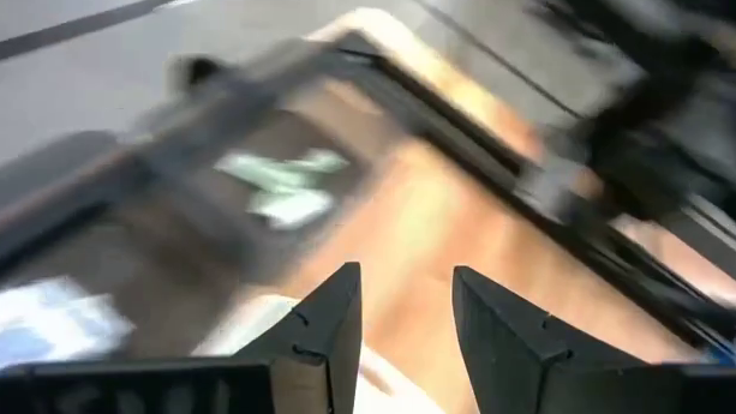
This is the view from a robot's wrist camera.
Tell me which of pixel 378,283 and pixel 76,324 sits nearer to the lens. pixel 76,324
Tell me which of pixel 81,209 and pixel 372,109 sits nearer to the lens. pixel 81,209
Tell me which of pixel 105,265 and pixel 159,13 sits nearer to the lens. pixel 105,265
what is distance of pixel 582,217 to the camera approx. 16.9 in
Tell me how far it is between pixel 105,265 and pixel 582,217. approx. 17.9 in
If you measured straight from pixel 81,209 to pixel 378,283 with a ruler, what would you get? approx. 9.1 in
